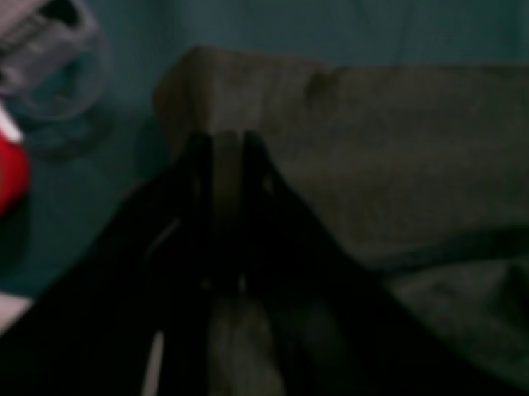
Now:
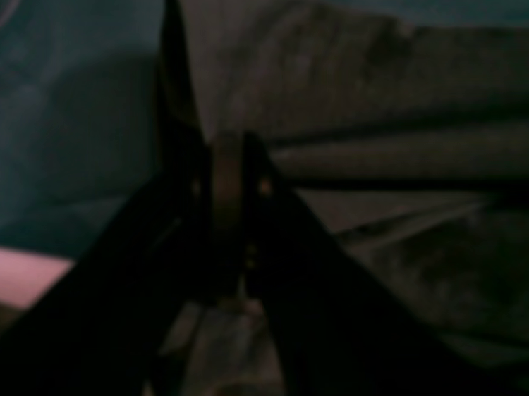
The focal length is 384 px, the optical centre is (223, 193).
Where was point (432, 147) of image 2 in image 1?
[414, 234]
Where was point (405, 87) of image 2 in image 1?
[395, 186]
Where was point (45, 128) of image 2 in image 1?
[95, 195]
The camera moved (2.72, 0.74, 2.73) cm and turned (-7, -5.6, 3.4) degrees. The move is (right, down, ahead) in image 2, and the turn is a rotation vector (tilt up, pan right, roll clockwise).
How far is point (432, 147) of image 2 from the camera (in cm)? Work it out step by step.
Match in image 1: (414, 234)
Lens distortion: small
Without the rotation = (414, 234) rotated by (7, 5.6, -3.4) degrees = (463, 175)
Parallax in x = 463 - 432 = 31 px
Pixels from centre = 463 - 223 = 240 px
Depth = (focal length * move right - pixels from centre * move ahead) / parallax = (384 * 2.72 - 240 * 2.73) / 31 = (1044.48 - 655.2) / 31 = 389.28 / 31 = 12.6 cm
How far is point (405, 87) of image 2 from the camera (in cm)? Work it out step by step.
Match in image 1: (395, 186)
Lens distortion: small
Without the rotation = (395, 186) rotated by (7, 5.6, -3.4) degrees = (442, 125)
Parallax in y = 125 - 87 = 38 px
Pixels from centre = 125 - 193 = -68 px
Depth = (focal length * move down - pixels from centre * move ahead) / parallax = (384 * 0.74 - (-68) * 2.73) / 38 = (284.16 - (-185.64)) / 38 = 469.8 / 38 = 12.4 cm
